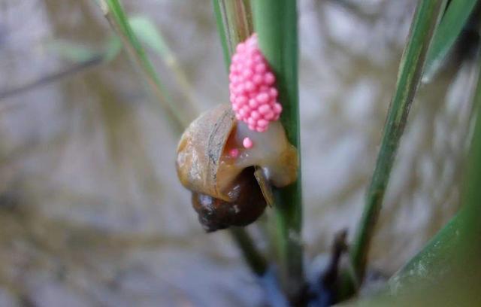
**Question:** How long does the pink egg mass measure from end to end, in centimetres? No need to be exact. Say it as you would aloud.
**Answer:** three centimetres

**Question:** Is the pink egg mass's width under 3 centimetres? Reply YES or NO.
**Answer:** YES

